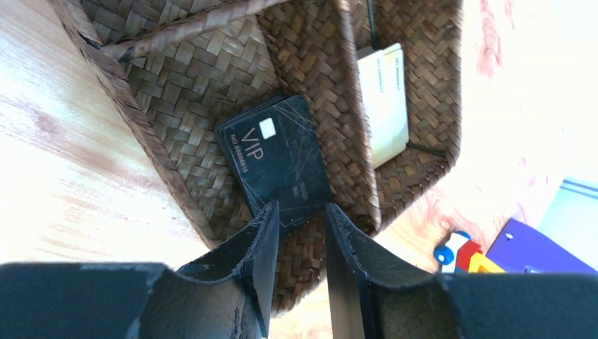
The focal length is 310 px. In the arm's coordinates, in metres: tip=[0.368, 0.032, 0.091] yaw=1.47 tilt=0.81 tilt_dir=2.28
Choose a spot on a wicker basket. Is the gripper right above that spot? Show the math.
Wicker basket: at (190, 58)
Spot straight below the gripper: (253, 177)
Error right in the image ≈ -0.023 m
Error up in the image ≈ 0.069 m
Image right, in the arm's axes = (cos(yaw), sin(yaw)) = (cos(1.47), sin(1.47)) = (0.101, 0.995)
Image up, in the arm's axes = (-sin(yaw), cos(yaw)) = (-0.995, 0.101)
Move = error right * image right + error up * image up = -0.023 * (0.101, 0.995) + 0.069 * (-0.995, 0.101) = (-0.071, -0.016) m
Goal = tip + move = (0.368, 0.032) + (-0.071, -0.016) = (0.297, 0.016) m
Length of the move = sqrt((-0.071)^2 + (-0.016)^2) = 0.073 m
Lined up (within 0.02 m)? 0.073 >= 0.02, so no
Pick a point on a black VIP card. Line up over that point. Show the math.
Black VIP card: at (266, 138)
Spot straight below the gripper: (253, 177)
Error right in the image ≈ 0.010 m
Error up in the image ≈ 0.024 m
Image right, in the arm's axes = (cos(yaw), sin(yaw)) = (cos(1.47), sin(1.47)) = (0.101, 0.995)
Image up, in the arm's axes = (-sin(yaw), cos(yaw)) = (-0.995, 0.101)
Move = error right * image right + error up * image up = 0.010 * (0.101, 0.995) + 0.024 * (-0.995, 0.101) = (-0.023, 0.012) m
Goal = tip + move = (0.368, 0.032) + (-0.023, 0.012) = (0.345, 0.044) m
Length of the move = sqrt((-0.023)^2 + 0.012^2) = 0.026 m
Lined up already (within 0.02 m)? 0.026 >= 0.02, so no
